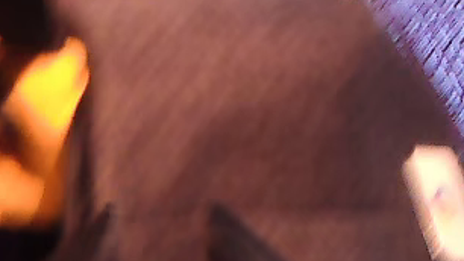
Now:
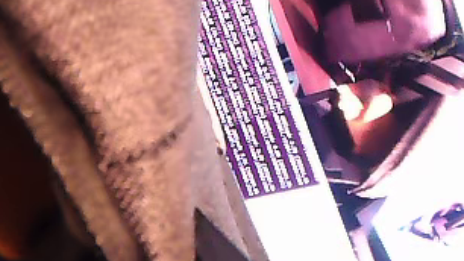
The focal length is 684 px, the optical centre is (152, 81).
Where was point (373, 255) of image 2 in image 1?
out of view
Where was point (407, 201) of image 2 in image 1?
out of view
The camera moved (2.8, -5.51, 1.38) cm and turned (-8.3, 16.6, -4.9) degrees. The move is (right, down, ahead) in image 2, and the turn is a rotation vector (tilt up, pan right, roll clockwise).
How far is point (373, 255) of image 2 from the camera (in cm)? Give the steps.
Same point in image 1: out of view, so can't triangulate
Depth by eye ≈ 56.0 cm
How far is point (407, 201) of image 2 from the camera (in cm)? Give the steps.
Same point in image 1: out of view, so can't triangulate
Depth by eye ≈ 53.8 cm
